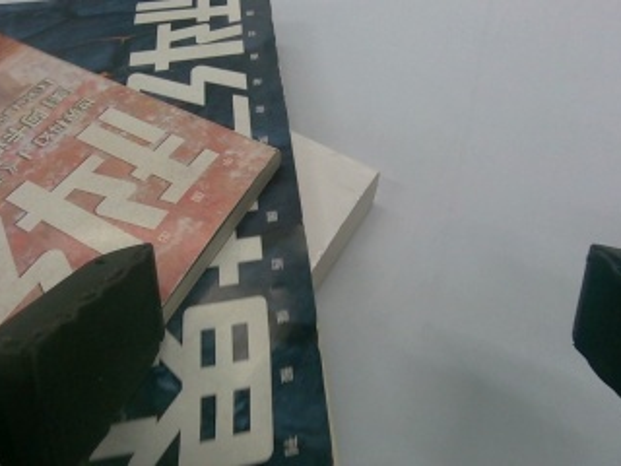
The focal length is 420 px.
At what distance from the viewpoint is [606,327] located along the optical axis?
74 mm

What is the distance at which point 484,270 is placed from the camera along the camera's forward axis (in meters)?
0.13

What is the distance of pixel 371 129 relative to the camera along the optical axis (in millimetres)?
164

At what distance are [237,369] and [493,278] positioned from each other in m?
0.09

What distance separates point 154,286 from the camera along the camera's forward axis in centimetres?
7.9

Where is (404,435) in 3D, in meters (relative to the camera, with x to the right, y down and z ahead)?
(0.025, 0.053, 0.110)

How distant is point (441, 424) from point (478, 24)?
0.583 ft

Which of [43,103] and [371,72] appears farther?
[371,72]

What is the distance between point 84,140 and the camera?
0.12 m

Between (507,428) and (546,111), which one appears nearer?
(507,428)

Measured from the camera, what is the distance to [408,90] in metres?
0.17

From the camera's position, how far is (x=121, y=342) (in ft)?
0.23

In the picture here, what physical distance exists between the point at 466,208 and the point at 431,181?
1.6cm

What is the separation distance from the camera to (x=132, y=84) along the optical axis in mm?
141

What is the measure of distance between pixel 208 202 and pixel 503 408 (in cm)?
9.6

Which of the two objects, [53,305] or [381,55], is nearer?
[53,305]

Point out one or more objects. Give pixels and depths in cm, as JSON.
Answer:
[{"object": "red cover", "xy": [65, 175], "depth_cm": 11.5}]

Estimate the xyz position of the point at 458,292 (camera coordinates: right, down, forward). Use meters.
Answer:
(0.046, 0.018, 0.129)
